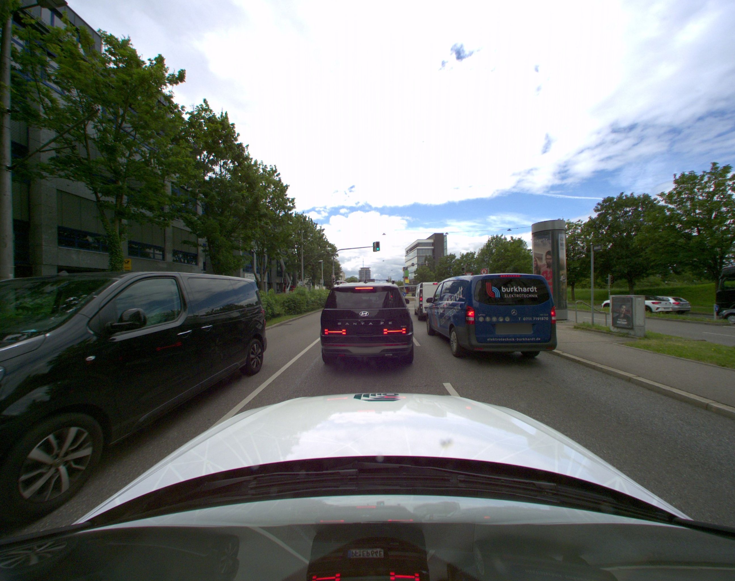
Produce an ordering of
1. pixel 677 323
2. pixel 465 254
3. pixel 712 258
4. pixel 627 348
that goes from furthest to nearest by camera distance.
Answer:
pixel 465 254, pixel 712 258, pixel 677 323, pixel 627 348

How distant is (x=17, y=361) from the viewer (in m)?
2.11

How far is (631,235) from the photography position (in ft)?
100

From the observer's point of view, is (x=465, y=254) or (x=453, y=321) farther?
(x=465, y=254)

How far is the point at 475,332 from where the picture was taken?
5491 millimetres

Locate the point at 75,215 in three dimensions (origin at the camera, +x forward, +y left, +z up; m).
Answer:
(14.31, 15.45, 3.75)

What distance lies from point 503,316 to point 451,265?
60923mm

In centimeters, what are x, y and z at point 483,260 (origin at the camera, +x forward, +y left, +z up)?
(6571, -2650, 665)

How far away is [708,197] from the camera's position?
20945mm

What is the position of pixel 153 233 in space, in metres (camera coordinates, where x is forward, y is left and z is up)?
(19.35, 15.42, 3.83)

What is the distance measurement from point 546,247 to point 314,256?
36112 mm

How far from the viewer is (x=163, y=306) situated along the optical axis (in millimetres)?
3156

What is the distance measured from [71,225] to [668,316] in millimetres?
35382

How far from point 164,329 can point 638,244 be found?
4185 cm

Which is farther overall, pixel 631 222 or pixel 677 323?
pixel 631 222

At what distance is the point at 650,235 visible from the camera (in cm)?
2504

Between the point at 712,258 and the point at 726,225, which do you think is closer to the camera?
the point at 726,225

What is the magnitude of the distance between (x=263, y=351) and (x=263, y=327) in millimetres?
507

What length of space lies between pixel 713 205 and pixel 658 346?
77.2 feet

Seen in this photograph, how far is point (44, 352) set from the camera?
7.27 feet

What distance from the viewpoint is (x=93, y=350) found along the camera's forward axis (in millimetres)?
2318

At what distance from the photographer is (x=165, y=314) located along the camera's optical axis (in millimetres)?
3120

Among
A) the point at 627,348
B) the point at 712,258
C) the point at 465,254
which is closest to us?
the point at 627,348
